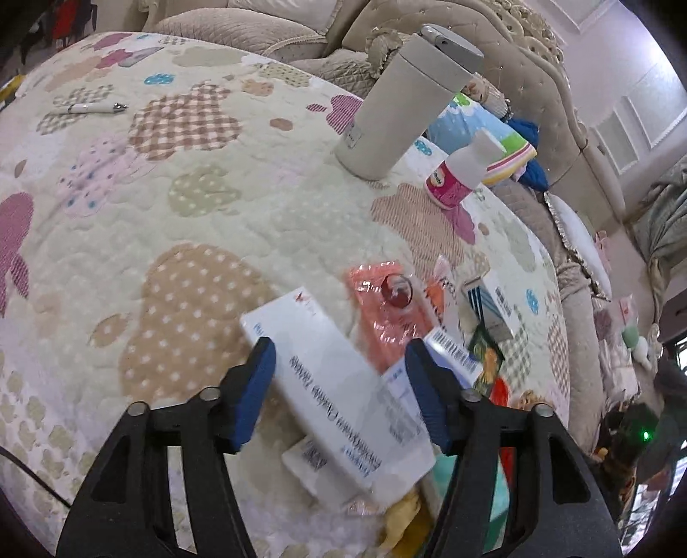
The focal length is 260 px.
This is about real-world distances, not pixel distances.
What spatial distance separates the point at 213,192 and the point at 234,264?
0.205 ft

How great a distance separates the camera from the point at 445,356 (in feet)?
0.479

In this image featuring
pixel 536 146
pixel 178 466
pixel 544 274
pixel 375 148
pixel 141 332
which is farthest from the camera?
pixel 536 146

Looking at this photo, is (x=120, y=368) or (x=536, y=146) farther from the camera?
(x=536, y=146)

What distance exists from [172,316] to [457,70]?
10.12 inches

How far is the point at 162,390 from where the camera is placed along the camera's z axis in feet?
0.363

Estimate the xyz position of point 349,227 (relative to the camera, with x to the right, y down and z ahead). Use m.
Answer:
(0.008, -0.044, 0.215)

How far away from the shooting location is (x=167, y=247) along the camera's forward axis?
143 millimetres

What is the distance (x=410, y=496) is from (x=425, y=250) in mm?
211

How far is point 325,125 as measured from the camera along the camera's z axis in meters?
0.270

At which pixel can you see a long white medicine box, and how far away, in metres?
(338, 386), 0.117 metres

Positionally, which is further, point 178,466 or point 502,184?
point 502,184

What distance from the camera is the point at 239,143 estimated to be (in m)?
0.204

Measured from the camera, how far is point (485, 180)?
77.2 centimetres

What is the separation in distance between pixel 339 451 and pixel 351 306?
0.103 m

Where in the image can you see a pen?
[87,108]

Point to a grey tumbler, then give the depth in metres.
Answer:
[399, 112], 0.185 metres

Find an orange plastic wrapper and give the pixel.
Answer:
[386,300]

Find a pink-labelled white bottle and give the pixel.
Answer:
(459, 176)

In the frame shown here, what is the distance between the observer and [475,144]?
0.754 ft

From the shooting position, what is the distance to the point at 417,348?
0.106 metres

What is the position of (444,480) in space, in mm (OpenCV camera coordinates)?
(60, 115, 111)
